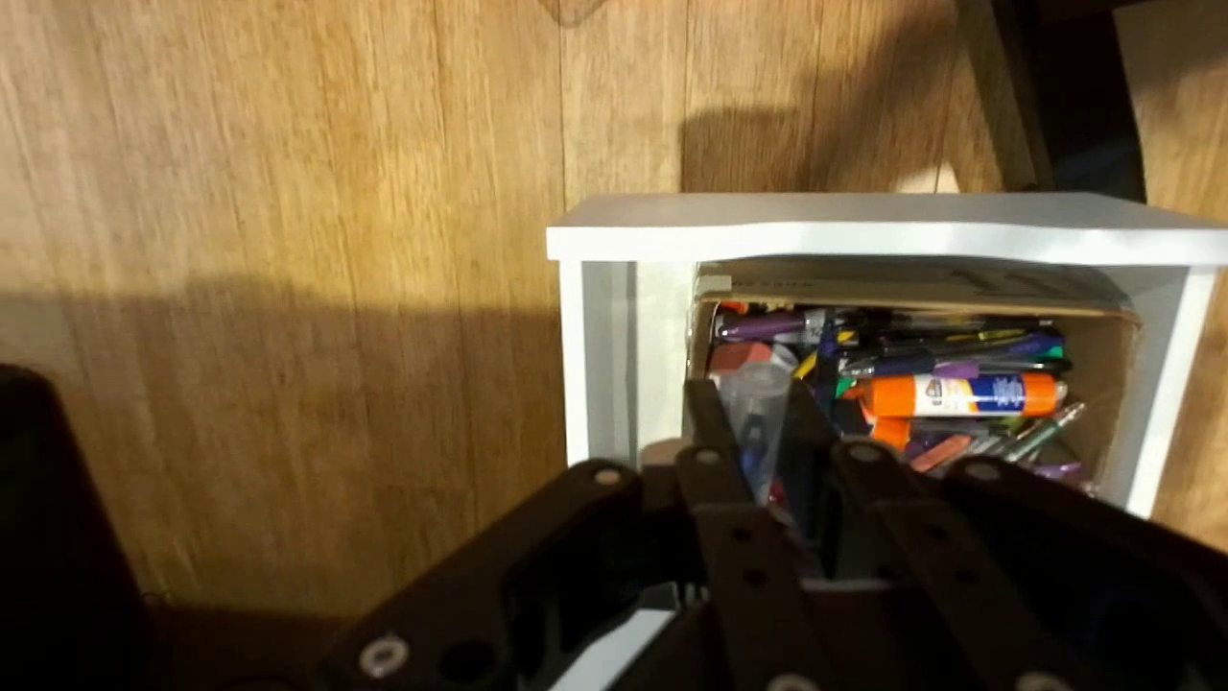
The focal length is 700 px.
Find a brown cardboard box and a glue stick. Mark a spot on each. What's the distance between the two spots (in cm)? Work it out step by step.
Brown cardboard box: at (1068, 294), depth ≈ 37.9 cm
Glue stick: at (1025, 394), depth ≈ 40.9 cm
Gap across the image ≈ 5.7 cm
Depth gap = 40.9 - 37.9 = 3.0 cm
Straight-line distance = √(gap across the image² + depth gap²) = √(5.7² + 3.0²) = 6.4 cm
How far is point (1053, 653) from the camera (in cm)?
7.4
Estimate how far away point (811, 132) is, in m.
0.75
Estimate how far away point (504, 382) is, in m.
0.89
